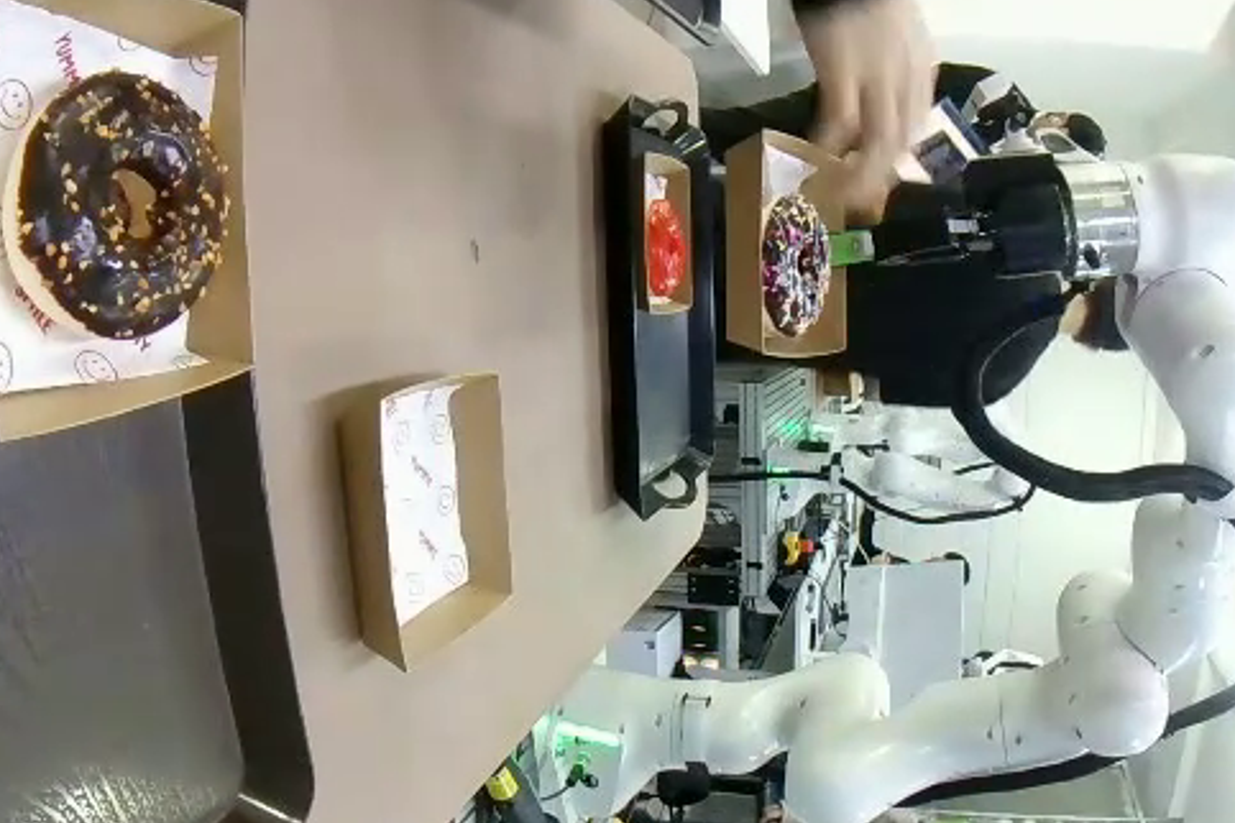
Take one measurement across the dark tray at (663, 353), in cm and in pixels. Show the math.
Real size ≈ 40.9 cm
Edges: (654, 105), (669, 506)
Size in pixels = √((669 - 654)² + (506 - 105)²) = 401 px
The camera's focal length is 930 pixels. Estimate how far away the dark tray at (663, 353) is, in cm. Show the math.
Depth = focal length × real size / size in pixels = 930 × 40.9 / 401 = 94.9 cm
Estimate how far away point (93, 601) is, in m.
0.286
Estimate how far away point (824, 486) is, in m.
2.765
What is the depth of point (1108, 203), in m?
0.587
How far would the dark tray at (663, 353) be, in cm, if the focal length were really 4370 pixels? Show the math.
Depth = focal length × real size / size in pixels = 4370 × 40.9 / 401 = 445.7 cm
